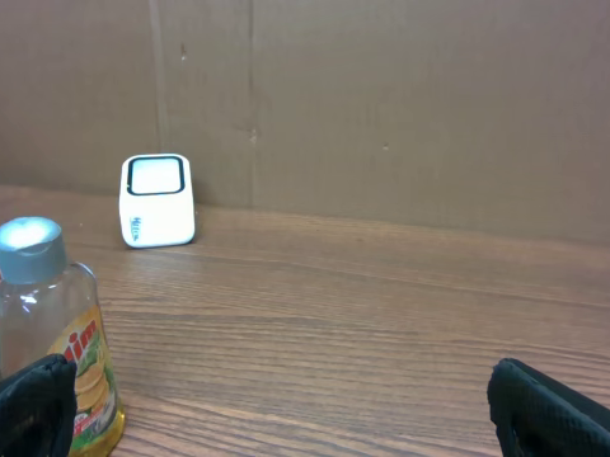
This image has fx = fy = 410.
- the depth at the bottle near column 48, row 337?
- ~21.3 cm.
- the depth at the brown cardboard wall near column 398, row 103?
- ~55.9 cm.
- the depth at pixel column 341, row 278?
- ~48.2 cm.
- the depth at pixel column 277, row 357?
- ~35.9 cm.
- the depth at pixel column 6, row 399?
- ~7.1 cm.
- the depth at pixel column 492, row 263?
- ~53.3 cm.
